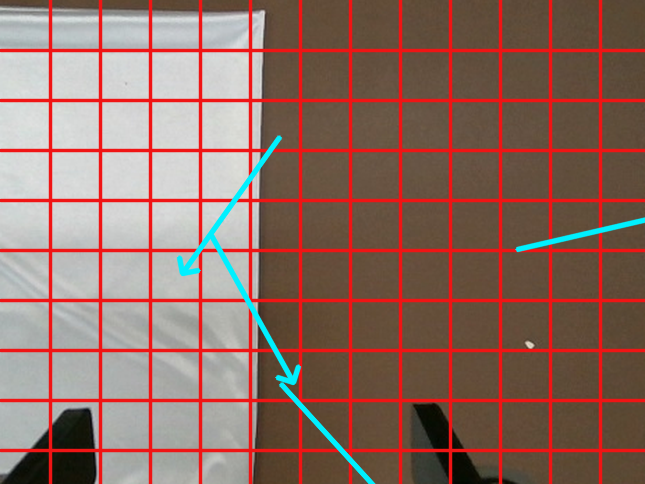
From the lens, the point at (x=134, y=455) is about 616 millimetres away.
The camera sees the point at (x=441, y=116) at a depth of 584 millimetres.
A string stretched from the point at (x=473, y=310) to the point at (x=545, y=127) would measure 213 millimetres.
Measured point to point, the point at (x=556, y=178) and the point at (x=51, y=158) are 555 millimetres apart.
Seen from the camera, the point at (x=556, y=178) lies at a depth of 596 millimetres.
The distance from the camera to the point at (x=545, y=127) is 589 millimetres.
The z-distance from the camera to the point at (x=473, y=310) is 610 millimetres.
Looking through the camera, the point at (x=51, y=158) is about 578 millimetres away.
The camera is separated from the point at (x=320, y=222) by 594 millimetres.
